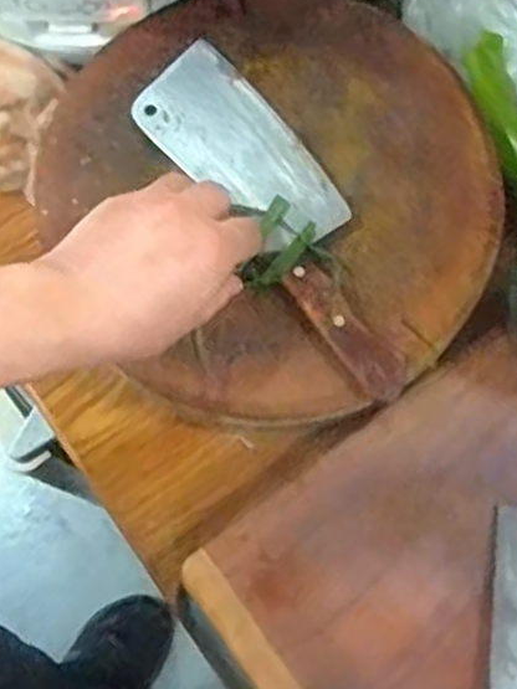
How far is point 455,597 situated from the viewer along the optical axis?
573 mm

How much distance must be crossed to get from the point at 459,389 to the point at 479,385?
1.3 centimetres

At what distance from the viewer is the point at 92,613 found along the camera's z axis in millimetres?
1326

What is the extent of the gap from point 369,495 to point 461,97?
0.266m

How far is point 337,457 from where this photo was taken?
23.43 inches

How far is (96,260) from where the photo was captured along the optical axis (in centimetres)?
47.0

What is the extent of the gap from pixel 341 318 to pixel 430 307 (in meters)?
0.063

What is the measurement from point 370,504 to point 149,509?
0.494ft

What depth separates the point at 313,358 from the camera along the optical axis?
1.861 ft

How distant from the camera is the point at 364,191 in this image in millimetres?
600

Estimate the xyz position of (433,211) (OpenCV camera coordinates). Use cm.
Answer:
(11.2, -8.7, 59.0)

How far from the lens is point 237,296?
1.871 feet

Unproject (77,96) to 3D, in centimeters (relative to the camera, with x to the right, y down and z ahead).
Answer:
(-12.3, -16.9, 61.0)

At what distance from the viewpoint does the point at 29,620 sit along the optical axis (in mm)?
1331

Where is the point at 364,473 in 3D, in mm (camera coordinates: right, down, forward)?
(67, 81, 591)

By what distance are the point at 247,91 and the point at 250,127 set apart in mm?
27

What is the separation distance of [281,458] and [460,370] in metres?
0.135

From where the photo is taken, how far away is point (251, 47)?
24.29 inches
